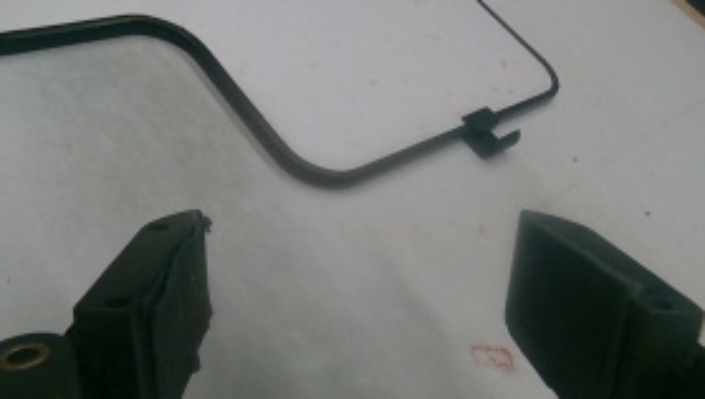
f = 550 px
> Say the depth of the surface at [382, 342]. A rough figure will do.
Roughly 14cm.
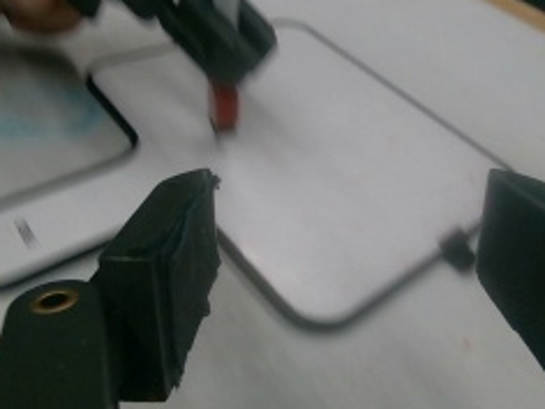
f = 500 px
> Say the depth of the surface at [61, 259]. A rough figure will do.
Roughly 19cm.
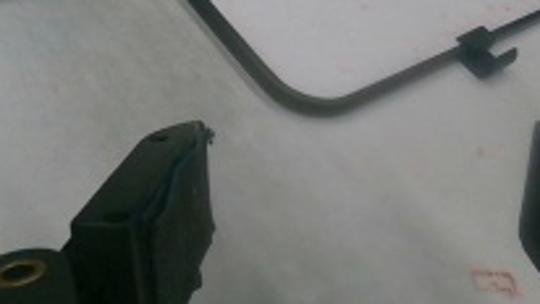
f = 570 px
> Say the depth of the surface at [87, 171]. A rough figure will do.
Roughly 14cm.
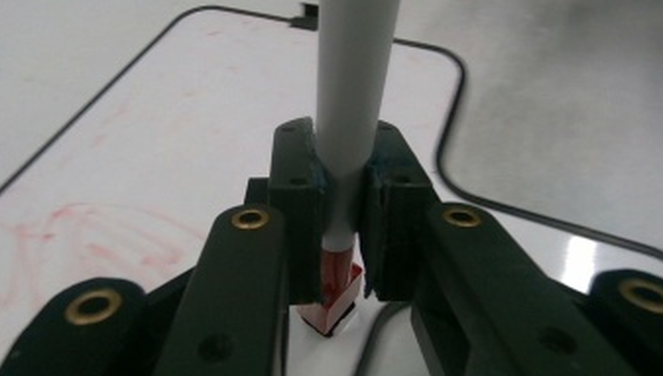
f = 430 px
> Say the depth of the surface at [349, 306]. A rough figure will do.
Roughly 13cm.
